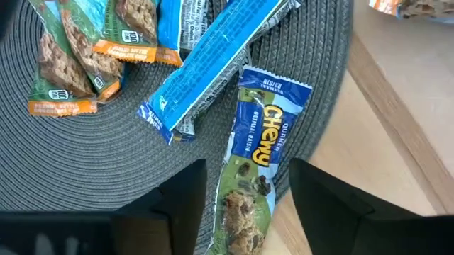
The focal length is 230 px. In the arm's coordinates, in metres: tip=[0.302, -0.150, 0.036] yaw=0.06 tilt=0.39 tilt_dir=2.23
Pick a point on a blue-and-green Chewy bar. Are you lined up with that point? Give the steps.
Blue-and-green Chewy bar: pixel (253, 170)
Spot straight below the gripper: (255, 162)
Gap right in the image: about -0.001 m
Gap up in the image: about -0.005 m
Image right, in the arm's axes = (cos(yaw), sin(yaw)) = (cos(0.06), sin(0.06)) = (0.998, 0.060)
Image up, in the arm's axes = (-sin(yaw), cos(yaw)) = (-0.060, 0.998)
Move = gap right * image right + gap up * image up = -0.001 * (0.998, 0.060) + (-0.005) * (-0.060, 0.998) = (-0.001, -0.005) m
Target = tip + move = (0.302, -0.150) + (-0.001, -0.005) = (0.301, -0.155) m
Length of the move = sqrt((-0.001)^2 + (-0.005)^2) = 0.005 m
Lined up (within 0.02 m)? 0.005 < 0.02, so yes
